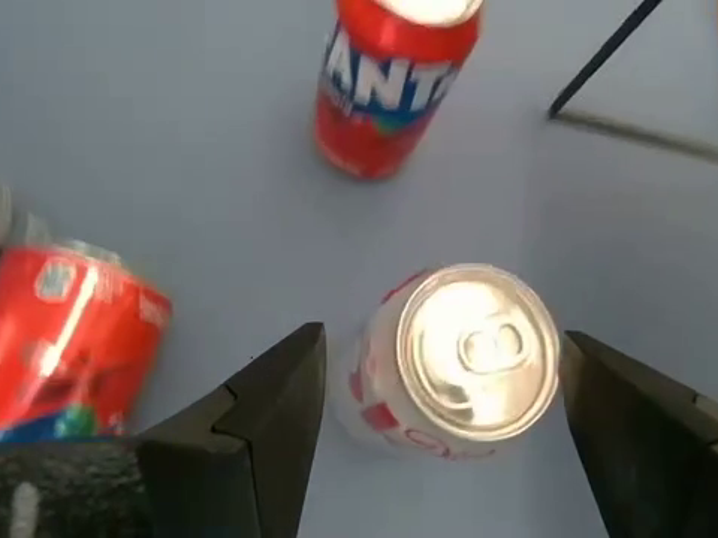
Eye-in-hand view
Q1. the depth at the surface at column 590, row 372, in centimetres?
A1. Approx. 9 centimetres

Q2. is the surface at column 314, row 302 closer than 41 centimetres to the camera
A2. Yes

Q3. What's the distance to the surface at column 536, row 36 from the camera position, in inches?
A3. Approx. 15 inches

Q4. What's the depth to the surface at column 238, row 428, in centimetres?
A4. Approx. 6 centimetres

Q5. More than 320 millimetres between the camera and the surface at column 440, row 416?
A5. No

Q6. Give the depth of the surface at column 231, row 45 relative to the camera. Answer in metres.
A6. Approx. 0.32 metres

